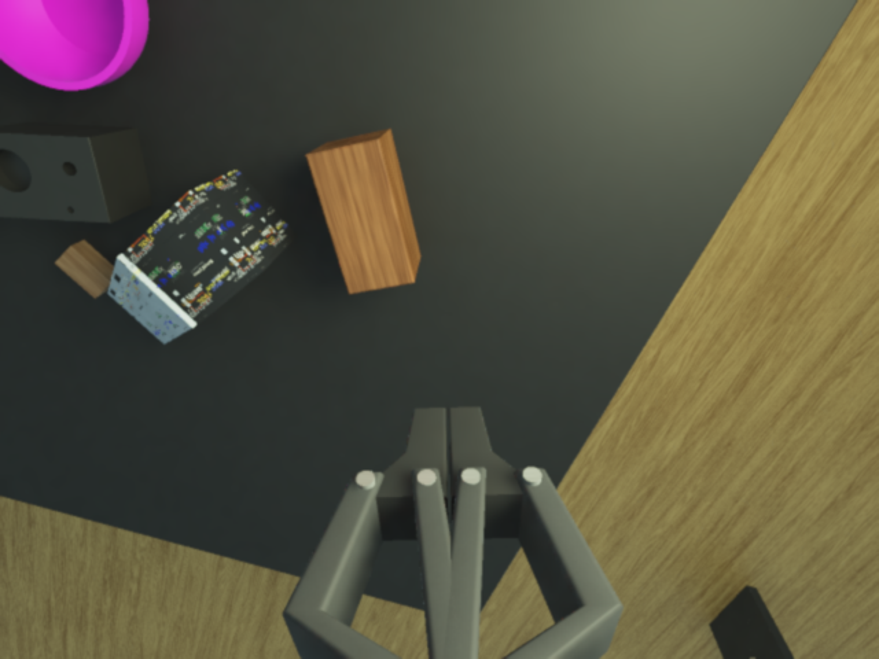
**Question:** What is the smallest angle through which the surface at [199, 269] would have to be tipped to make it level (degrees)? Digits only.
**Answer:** 0

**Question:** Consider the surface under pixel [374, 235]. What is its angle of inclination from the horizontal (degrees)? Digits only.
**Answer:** 0

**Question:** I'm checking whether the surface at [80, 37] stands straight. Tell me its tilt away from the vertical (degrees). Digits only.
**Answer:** 90

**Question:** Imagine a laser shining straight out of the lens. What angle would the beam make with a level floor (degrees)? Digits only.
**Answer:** 63

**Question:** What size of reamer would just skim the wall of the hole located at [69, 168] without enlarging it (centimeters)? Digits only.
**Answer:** 1

